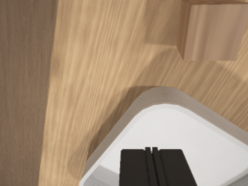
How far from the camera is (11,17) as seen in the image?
36.91 inches

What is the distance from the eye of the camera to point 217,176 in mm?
234

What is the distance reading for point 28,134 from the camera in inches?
54.17

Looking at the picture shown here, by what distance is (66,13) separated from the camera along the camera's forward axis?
0.153 metres

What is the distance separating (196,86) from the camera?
175 millimetres

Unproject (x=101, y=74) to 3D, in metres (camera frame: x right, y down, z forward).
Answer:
(-0.022, -0.018, 0.179)

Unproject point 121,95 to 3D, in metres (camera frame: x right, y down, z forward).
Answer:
(-0.002, 0.003, 0.189)

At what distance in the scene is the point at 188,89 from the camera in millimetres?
177

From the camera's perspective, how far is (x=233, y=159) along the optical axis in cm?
21.5

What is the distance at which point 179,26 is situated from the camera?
142mm
